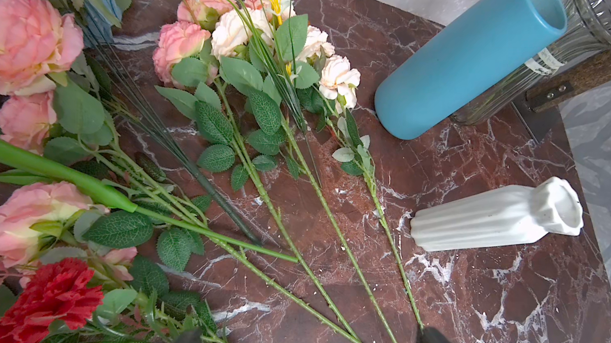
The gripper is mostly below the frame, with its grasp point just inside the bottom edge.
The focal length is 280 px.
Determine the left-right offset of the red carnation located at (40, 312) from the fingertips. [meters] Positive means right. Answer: -0.157
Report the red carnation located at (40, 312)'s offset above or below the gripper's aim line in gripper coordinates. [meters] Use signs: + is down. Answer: 0.046
